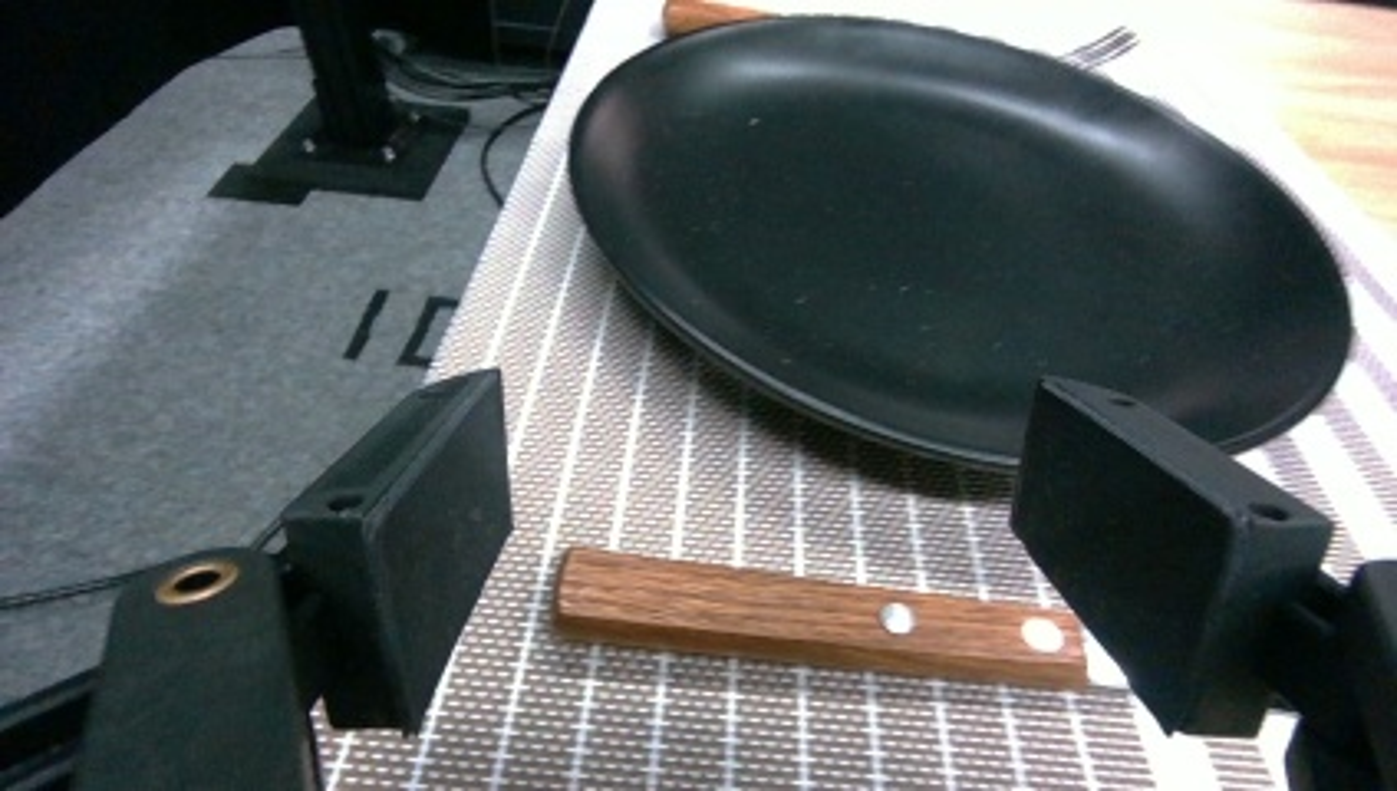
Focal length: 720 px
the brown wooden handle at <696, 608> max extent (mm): 95
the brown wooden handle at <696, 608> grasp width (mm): 14
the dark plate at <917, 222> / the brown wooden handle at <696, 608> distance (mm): 150
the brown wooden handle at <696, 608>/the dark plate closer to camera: brown wooden handle
